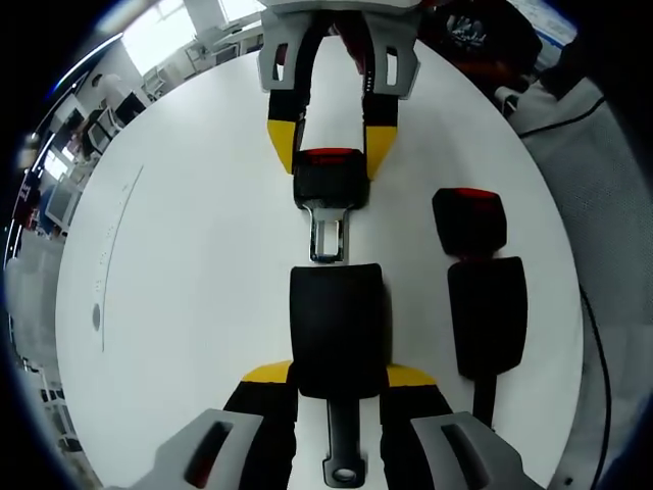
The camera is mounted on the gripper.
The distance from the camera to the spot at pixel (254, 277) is 15.2 centimeters.
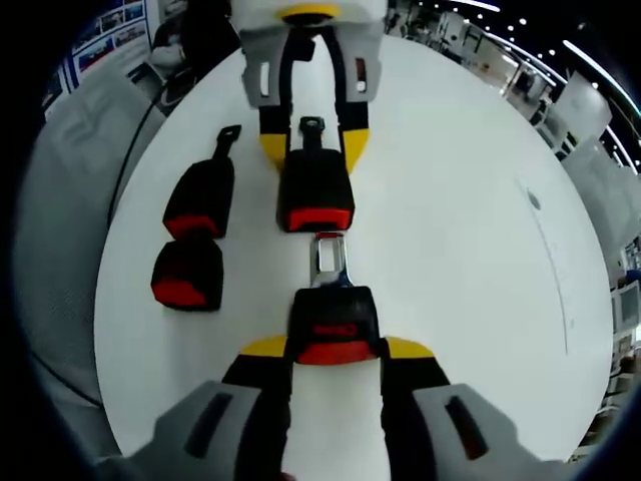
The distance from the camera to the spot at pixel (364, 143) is 15.1 centimeters.
